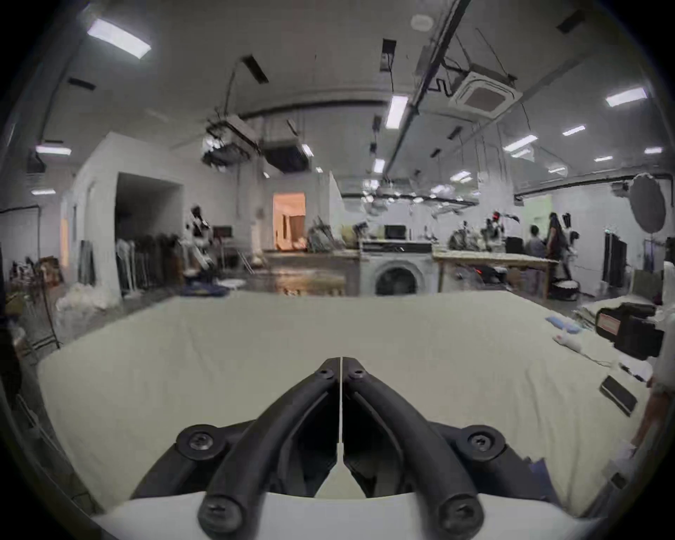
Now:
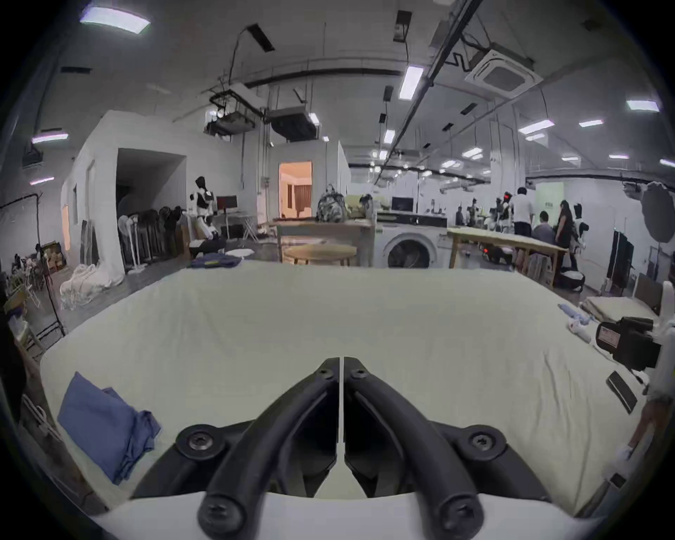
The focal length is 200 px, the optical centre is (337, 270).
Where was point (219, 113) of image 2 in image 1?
[216, 143]
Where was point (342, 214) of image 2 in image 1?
[330, 245]
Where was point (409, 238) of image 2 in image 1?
[395, 266]
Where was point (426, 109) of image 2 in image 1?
[414, 137]
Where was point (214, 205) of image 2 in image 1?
[210, 234]
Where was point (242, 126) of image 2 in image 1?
[238, 157]
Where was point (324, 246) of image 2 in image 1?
[316, 277]
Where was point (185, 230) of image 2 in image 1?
[181, 259]
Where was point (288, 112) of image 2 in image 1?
[281, 144]
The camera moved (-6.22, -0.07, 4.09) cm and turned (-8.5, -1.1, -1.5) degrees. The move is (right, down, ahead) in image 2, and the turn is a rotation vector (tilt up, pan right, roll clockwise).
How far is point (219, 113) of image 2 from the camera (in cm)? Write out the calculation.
Same point in image 1: (216, 143)
Lens distortion: too large to triangulate
Depth ~ 372.2 cm
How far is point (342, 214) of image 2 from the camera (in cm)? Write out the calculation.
Same point in image 1: (330, 245)
Lens distortion: small
Corrected for the turn = (330, 245) rotated by (8.5, 1.1, 1.5) degrees = (335, 214)
Parallax in x = 335 - 342 = -7 px, too small to triangulate
Depth ~ 169.8 cm
